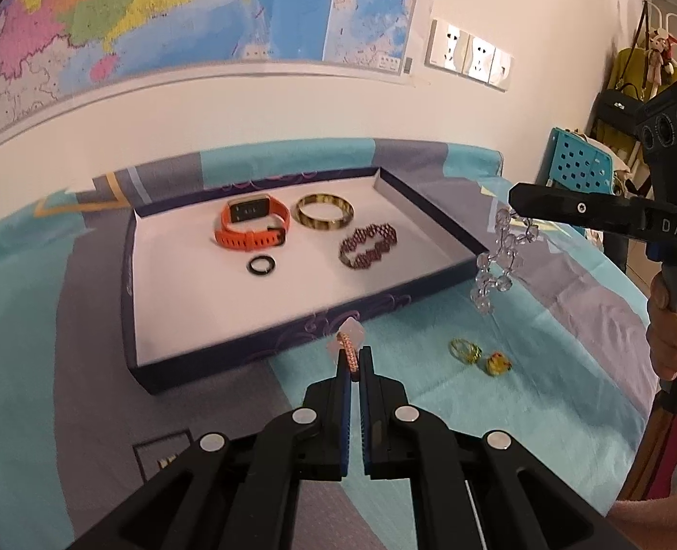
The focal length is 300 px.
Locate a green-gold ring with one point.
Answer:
(465, 349)

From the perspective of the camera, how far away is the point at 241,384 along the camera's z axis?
166 millimetres

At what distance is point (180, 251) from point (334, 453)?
9.20 inches

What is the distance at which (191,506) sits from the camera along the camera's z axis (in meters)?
0.04

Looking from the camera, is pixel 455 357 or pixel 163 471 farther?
pixel 455 357

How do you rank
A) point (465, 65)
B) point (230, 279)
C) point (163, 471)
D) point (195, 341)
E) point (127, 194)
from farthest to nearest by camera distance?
point (465, 65)
point (127, 194)
point (230, 279)
point (195, 341)
point (163, 471)

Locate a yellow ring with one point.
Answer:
[498, 364]

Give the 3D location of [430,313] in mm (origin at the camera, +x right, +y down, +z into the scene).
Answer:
(74, 31, 229)

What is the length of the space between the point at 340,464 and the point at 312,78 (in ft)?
1.34

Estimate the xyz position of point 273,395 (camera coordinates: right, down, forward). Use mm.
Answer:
(-40, 72, 164)

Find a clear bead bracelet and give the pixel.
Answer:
[496,264]

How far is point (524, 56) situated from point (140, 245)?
0.78 metres

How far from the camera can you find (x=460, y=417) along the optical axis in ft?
0.54

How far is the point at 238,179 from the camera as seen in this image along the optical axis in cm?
35.2

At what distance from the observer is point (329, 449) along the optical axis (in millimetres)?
69

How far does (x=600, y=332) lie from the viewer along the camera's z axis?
0.749 feet

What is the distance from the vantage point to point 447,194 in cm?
40.4

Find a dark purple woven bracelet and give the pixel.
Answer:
[368, 253]

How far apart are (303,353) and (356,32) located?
0.40 metres

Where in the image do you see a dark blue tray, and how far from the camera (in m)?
[233,356], 0.163 m

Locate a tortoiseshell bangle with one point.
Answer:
[325, 211]

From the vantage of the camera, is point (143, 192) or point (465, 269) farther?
point (143, 192)

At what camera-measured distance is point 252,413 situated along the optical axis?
153 mm
